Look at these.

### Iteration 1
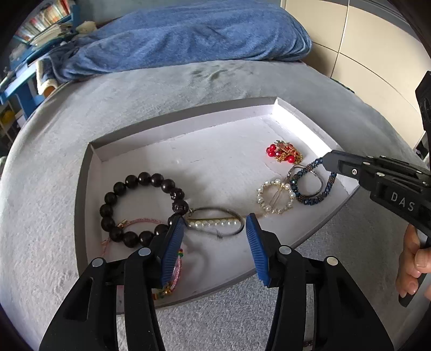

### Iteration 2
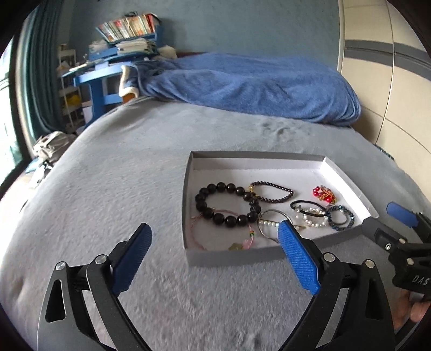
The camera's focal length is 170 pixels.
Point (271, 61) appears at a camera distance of 0.849 m.
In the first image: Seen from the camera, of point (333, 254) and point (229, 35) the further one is point (229, 35).
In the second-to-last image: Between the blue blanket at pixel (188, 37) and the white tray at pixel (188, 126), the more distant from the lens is the blue blanket.
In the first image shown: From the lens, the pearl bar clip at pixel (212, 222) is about 0.143 m away.
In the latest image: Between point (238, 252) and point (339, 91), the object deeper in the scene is point (339, 91).
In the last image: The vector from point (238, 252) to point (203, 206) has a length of 0.087 m.
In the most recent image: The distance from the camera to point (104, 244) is 0.158 m.
